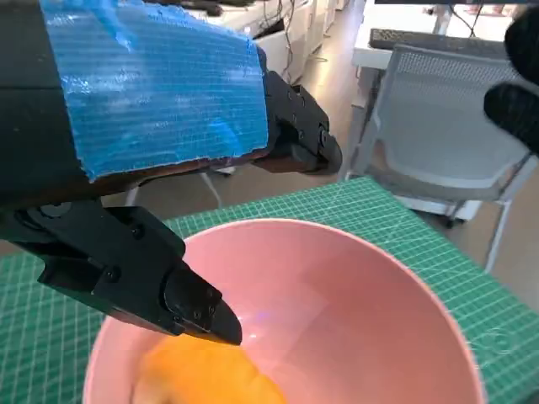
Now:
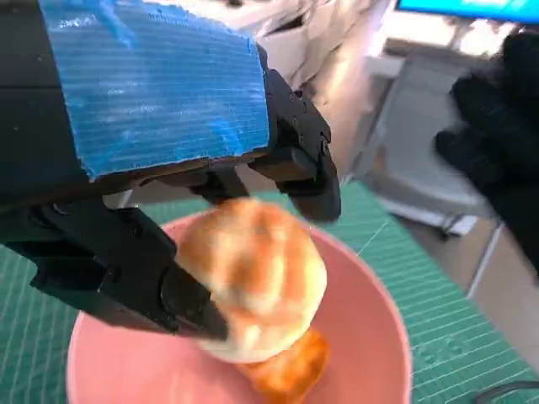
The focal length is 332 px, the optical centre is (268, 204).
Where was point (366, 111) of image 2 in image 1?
[356, 107]
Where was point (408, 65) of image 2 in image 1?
[397, 55]
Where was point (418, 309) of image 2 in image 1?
[458, 303]
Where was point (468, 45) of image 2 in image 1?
[454, 30]
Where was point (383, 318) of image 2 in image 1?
[437, 320]
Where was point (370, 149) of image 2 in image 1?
[368, 144]
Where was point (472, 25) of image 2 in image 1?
[453, 10]
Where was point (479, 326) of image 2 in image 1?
[526, 314]
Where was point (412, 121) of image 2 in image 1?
[407, 111]
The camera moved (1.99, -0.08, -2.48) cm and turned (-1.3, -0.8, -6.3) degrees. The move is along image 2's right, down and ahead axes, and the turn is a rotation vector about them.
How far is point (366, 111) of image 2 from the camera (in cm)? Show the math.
Same point in image 1: (356, 107)
Lens distortion: small
Corrected for the turn = (356, 107) rotated by (1.3, 0.8, 6.3) degrees = (372, 109)
Disparity in x = 372 - 366 = 6 px, too small to triangulate
Estimated depth ≈ 109.3 cm
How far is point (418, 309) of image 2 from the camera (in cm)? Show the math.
Same point in image 1: (458, 303)
Lens distortion: small
Corrected for the turn = (458, 303) rotated by (1.3, 0.8, 6.3) degrees = (451, 316)
Disparity in x = 451 - 418 = 33 px
Pixels from centre = 451 - 268 = 183 px
Depth = (focal length × move right - pixels from centre × move ahead) / disparity = (332 × 1.99 - 183 × (-2.48)) / 33 = (660.68 - (-453.84)) / 33 = 1114.52 / 33 = 33.8 cm
